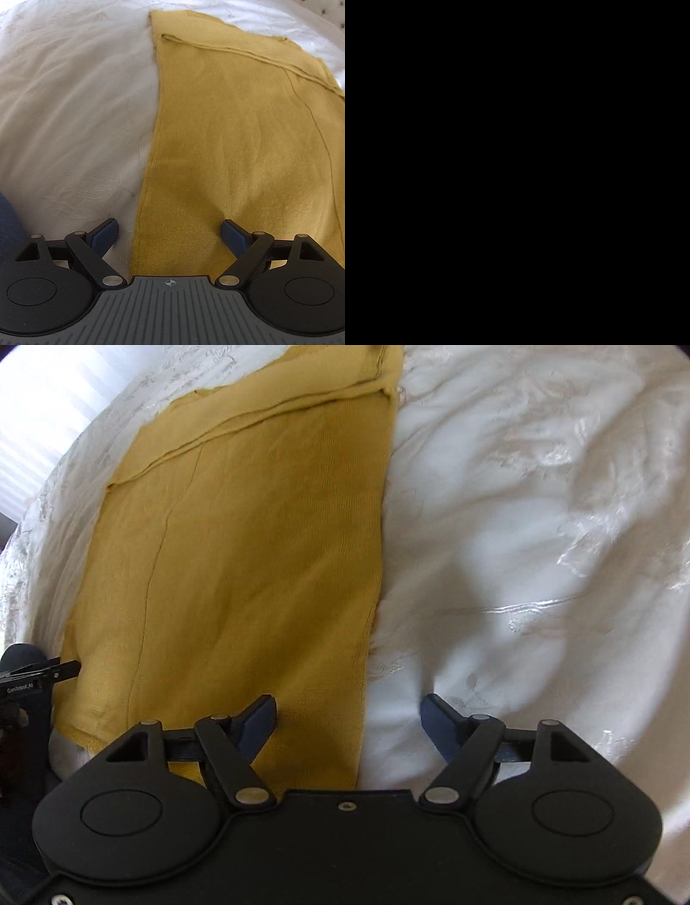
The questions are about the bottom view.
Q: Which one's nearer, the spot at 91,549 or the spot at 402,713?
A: the spot at 402,713
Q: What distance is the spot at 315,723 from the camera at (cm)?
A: 15.0 cm
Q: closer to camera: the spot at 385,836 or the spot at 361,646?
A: the spot at 385,836
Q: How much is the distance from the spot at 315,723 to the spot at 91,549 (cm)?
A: 37.4 cm
